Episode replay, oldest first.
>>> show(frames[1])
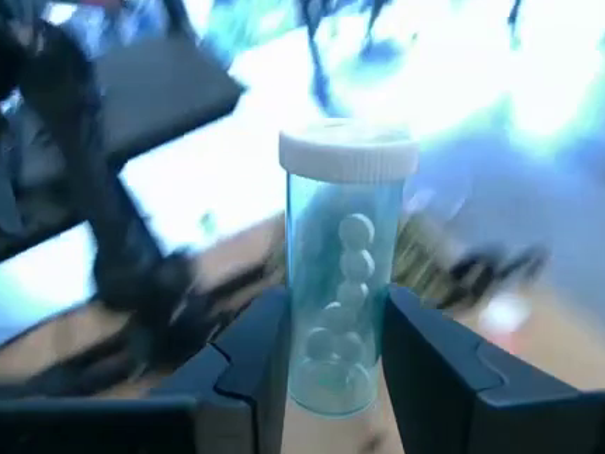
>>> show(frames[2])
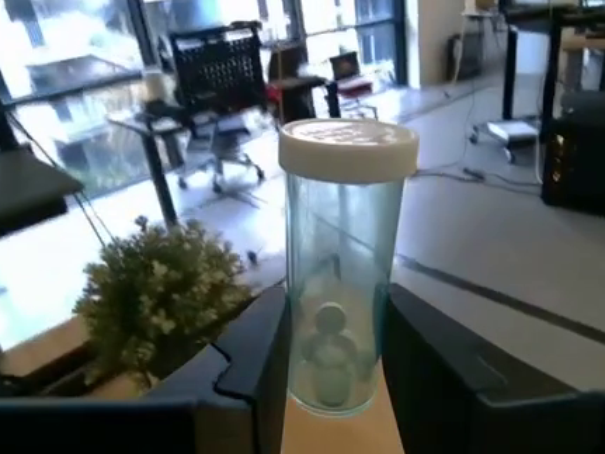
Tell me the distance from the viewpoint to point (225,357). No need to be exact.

7 cm

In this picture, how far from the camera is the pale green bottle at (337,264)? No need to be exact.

9 cm

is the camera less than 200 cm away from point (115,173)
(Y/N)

N

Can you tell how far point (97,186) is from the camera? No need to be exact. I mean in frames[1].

51 cm

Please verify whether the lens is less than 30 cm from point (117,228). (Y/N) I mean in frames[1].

N

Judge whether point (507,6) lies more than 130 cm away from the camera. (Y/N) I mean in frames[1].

Y

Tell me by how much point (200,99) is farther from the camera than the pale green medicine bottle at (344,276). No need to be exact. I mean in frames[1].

81 cm

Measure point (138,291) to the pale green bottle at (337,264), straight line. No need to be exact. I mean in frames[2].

38 cm

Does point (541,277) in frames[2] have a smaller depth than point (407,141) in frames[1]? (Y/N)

N

